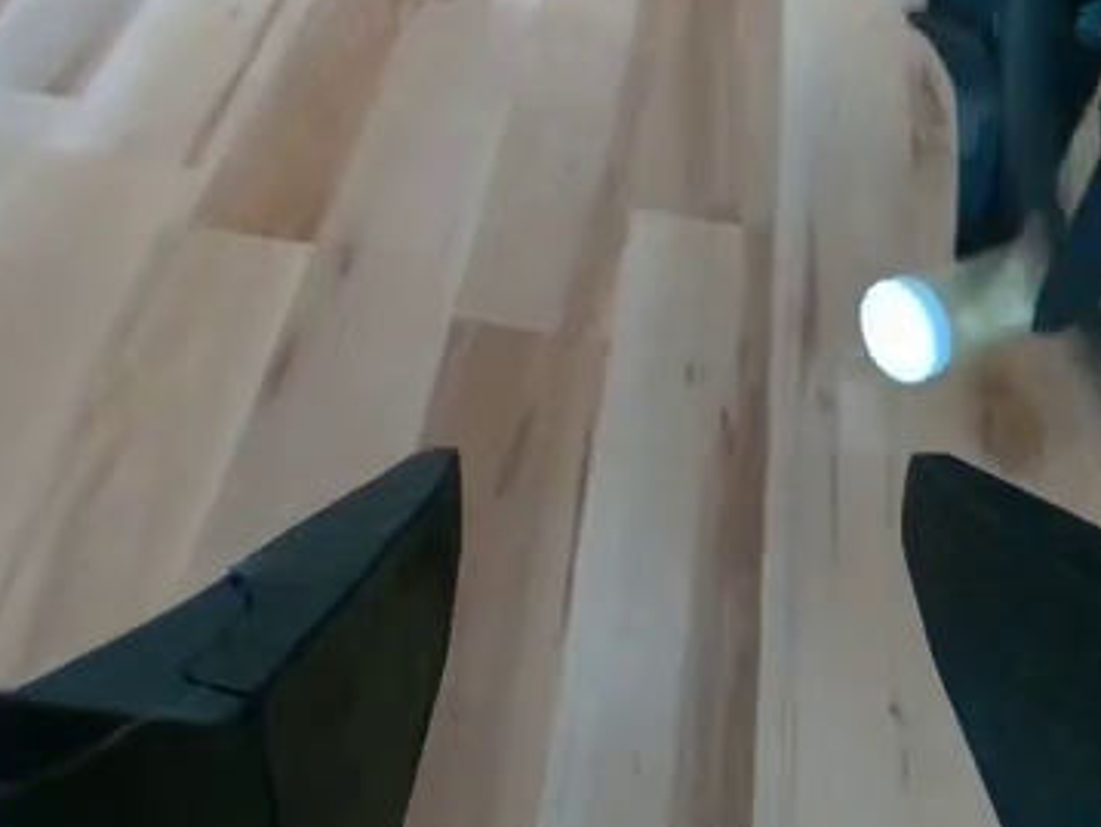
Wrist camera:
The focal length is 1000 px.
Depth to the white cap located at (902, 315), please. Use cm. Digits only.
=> 25.9
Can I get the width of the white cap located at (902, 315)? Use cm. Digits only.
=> 2.4
